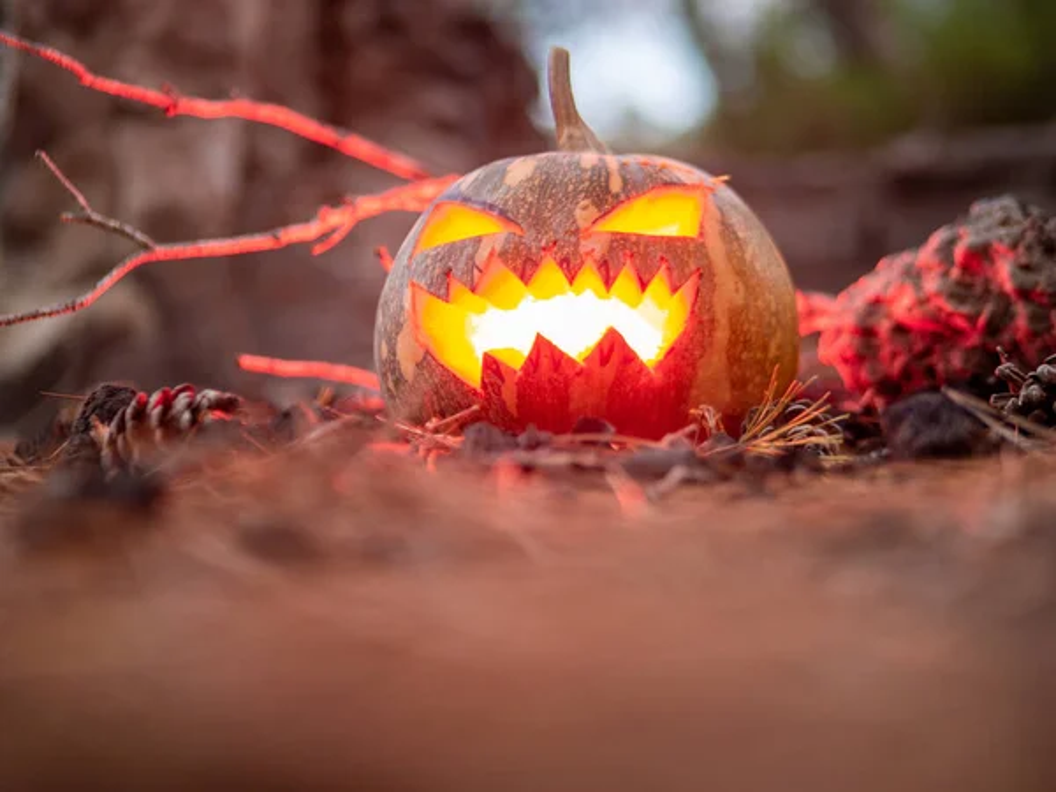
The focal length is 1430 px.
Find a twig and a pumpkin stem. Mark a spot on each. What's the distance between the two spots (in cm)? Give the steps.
Twig: pixel (310, 370), depth ≈ 73.9 cm
Pumpkin stem: pixel (567, 108), depth ≈ 70.7 cm
Offset in the image plane ≈ 18.5 cm
Depth offset = 73.9 − 70.7 = 3.2 cm
Distance = √(offset in the image plane² + depth offset²) = √(18.5² + 3.2²) = 18.8 cm
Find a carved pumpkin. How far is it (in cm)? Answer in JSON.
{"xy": [586, 293], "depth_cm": 63.0}
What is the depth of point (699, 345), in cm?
62.4
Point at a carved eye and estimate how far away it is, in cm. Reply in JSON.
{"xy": [655, 213], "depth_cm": 64.7}
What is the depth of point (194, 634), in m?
0.391
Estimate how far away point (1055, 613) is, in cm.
39.0
